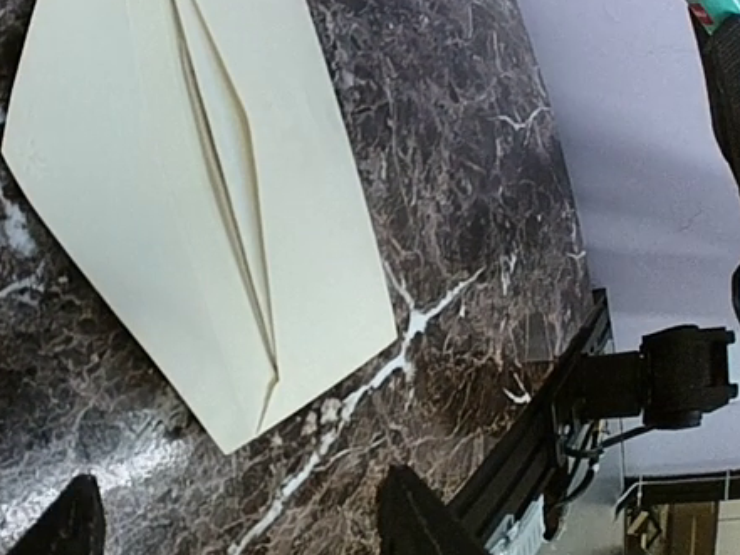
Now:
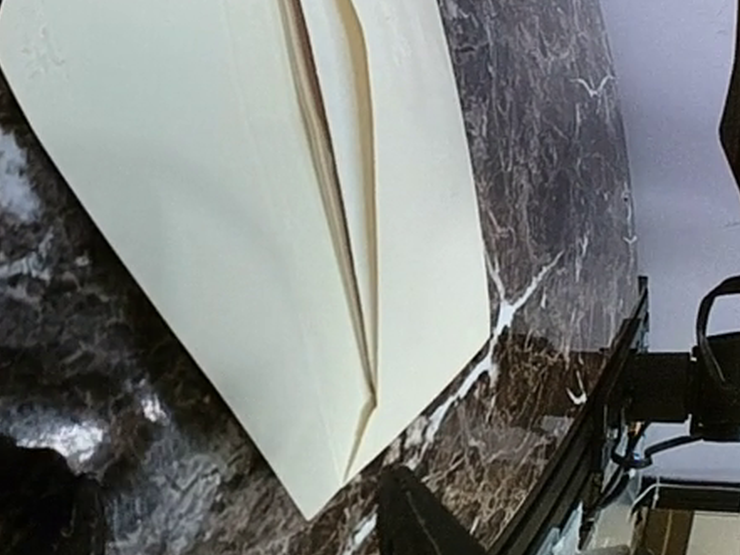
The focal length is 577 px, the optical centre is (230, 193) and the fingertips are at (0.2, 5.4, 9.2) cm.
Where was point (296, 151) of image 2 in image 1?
[206, 206]
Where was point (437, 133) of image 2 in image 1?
[324, 182]
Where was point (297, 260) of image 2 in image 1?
[210, 278]
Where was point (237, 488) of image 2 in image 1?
[178, 437]
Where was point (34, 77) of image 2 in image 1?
[27, 170]
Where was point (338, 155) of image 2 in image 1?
[240, 205]
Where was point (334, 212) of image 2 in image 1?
[237, 244]
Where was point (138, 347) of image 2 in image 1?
[101, 334]
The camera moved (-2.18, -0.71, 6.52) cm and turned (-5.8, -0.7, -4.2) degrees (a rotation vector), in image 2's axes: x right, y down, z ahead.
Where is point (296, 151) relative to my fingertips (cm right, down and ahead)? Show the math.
In image 1: (206, 206)
Lens distortion: small
Without the rotation = (206, 206) rotated by (5.8, 0.7, 4.2) degrees = (214, 146)
Shift in x = 214 - 296 = -82 px
Pixels from centre = 214 - 230 = -16 px
Depth = (focal length * move right - pixels from centre * move ahead) / shift = (577 * (-2.18) - (-16) * 6.52) / (-82) = (-1257.86 - (-104.32)) / (-82) = -1153.54 / (-82) = 14.1 cm
Right of the camera = (x - centre x) * depth / focal length = (296 - 230) * 14.1 / 577 = 1.6 cm
Down from the camera = (y - centre y) * depth / focal length = (151 - 193) * 14.1 / 577 = -1.0 cm
Offset = (right, down, depth) - fingertips = (1.6, -1.0, 14.1) - (0.2, 5.4, 9.2) = (1.4, -6.4, 4.9) cm
Between the fingers? no
